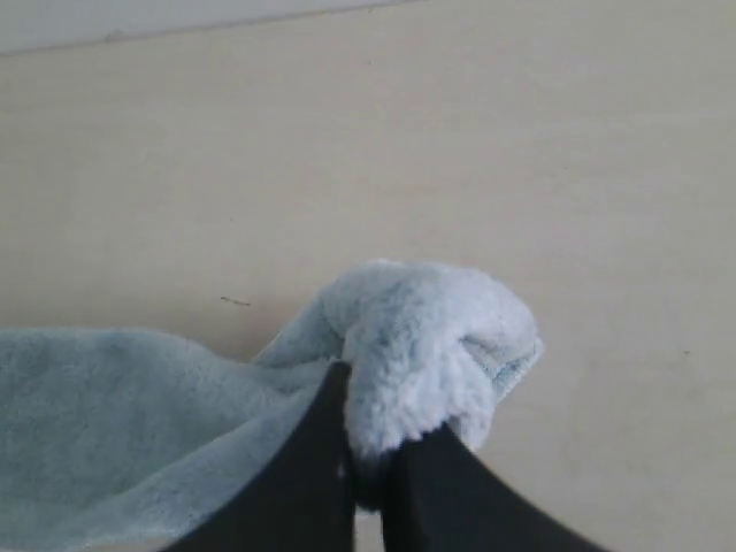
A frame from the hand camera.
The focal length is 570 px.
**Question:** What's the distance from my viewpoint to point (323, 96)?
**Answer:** It's roughly 441 millimetres from the lens.

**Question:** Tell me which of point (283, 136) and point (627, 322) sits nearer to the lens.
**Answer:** Point (627, 322), it seems.

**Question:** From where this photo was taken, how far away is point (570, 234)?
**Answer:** That's 379 millimetres.

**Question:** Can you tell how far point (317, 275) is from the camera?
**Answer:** About 399 millimetres.

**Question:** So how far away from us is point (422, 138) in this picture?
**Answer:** Close to 417 millimetres.

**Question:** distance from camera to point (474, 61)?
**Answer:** The camera is 428 millimetres from point (474, 61).

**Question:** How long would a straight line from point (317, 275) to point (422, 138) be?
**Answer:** Around 127 millimetres.

